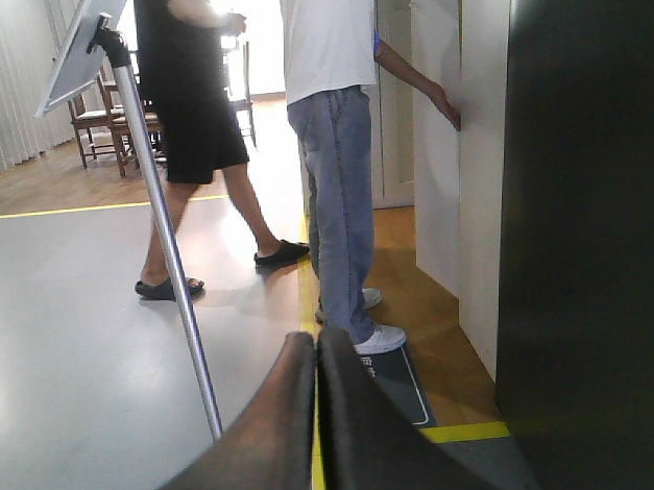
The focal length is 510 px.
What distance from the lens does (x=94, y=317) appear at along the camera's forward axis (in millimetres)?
2112

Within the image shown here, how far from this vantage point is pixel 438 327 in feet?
5.97

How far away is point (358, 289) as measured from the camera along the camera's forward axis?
5.388ft

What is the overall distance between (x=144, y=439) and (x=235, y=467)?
157.0cm

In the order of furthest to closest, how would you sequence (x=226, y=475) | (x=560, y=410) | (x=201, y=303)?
(x=201, y=303), (x=560, y=410), (x=226, y=475)

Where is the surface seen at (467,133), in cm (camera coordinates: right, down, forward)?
(41.9, -33.2, 153.2)

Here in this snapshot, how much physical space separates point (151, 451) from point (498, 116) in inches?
50.24

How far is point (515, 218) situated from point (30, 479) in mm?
1389

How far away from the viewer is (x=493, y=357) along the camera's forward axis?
151.9 cm

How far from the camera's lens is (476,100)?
1.43m

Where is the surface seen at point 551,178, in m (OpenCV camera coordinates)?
(0.414, -0.123, 0.960)

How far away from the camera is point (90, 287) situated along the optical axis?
2.38 meters

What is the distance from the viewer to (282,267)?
2.40 metres

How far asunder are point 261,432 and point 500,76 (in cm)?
134.2

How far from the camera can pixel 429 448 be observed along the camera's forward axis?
6.9cm

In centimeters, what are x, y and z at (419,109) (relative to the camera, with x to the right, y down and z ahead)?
(33.6, -48.9, 184.9)

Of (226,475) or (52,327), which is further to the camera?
(52,327)

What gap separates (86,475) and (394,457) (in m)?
1.55

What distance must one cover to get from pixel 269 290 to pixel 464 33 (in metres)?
1.27

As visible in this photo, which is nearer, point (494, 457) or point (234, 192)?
point (494, 457)

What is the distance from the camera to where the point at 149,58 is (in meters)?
1.61

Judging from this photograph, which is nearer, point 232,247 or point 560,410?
point 560,410

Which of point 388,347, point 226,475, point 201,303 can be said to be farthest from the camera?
point 201,303
